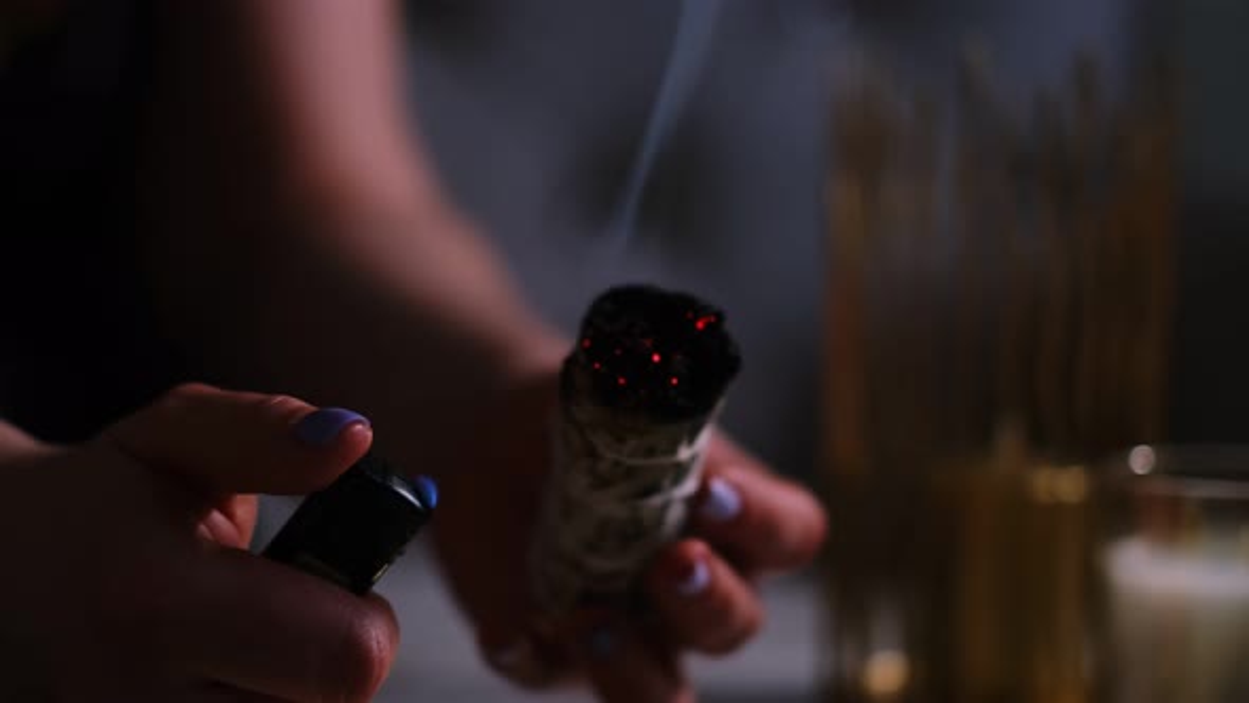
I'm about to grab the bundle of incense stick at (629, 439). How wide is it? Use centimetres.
It measures about 3.5 cm.
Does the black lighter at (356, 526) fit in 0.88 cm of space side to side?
No.
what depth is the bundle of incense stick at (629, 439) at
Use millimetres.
It's roughly 492 mm from the lens.
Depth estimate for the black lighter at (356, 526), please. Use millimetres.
Looks like 447 mm.
